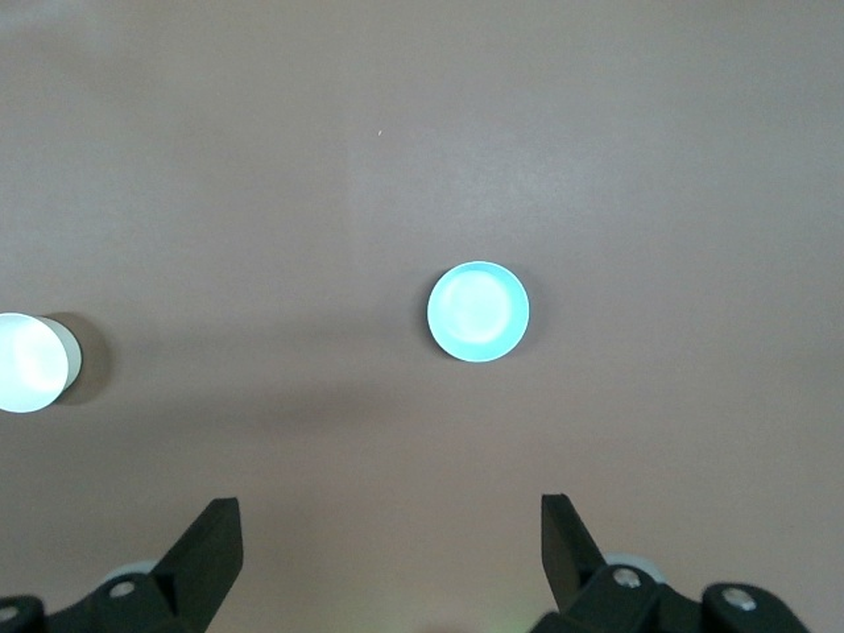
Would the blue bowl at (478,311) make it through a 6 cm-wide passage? No.
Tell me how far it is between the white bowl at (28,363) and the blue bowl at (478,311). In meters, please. 0.549 m.
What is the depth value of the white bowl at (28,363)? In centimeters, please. 61.0 cm.
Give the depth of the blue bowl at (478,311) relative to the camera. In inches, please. 25.2 in.
